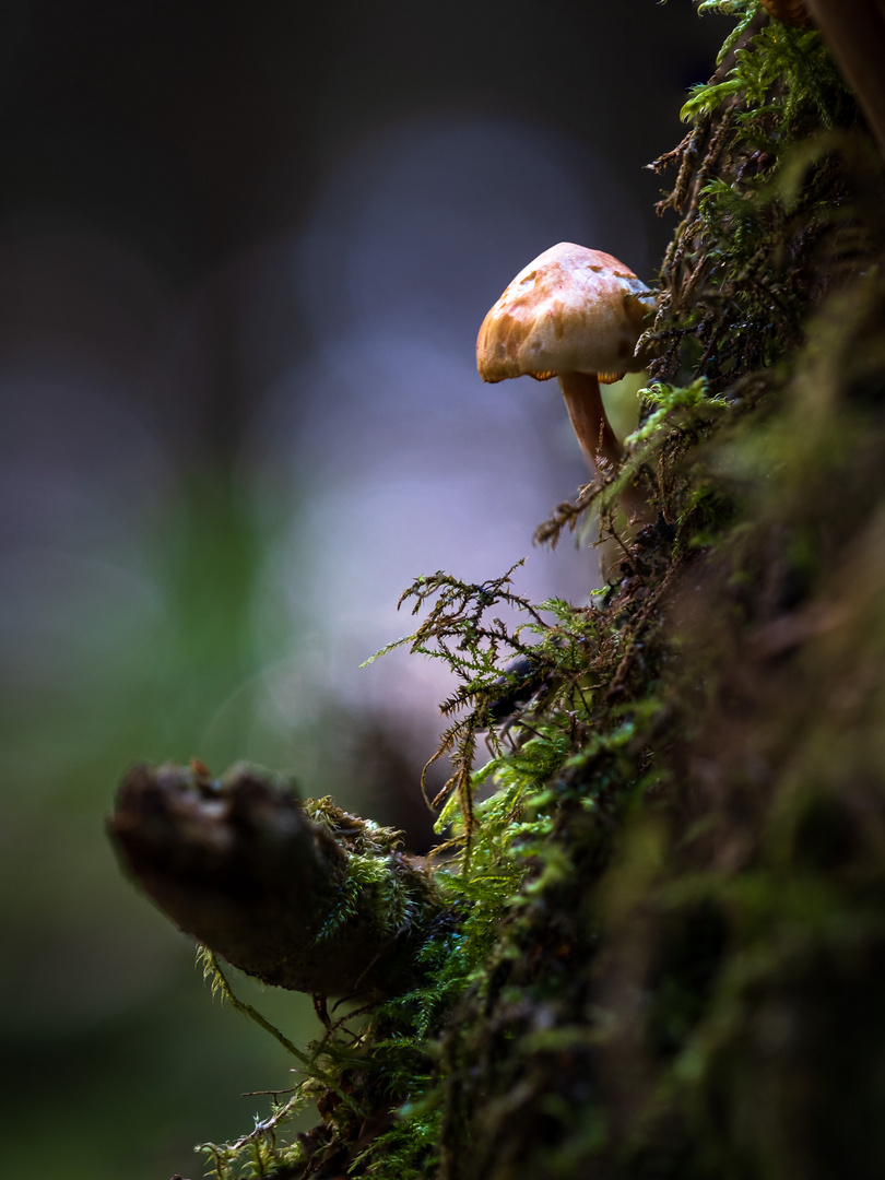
which one is more distant the surface at [857, 916] or the mushroom stem at [598, 433]
Answer: The mushroom stem at [598, 433].
camera to the surface at [534, 754] distance pls
Answer: 0.064m.
What is the Euclidean distance between the mushroom at [569, 337] and the mushroom stem at [598, 433]?
Answer: 0.016m.
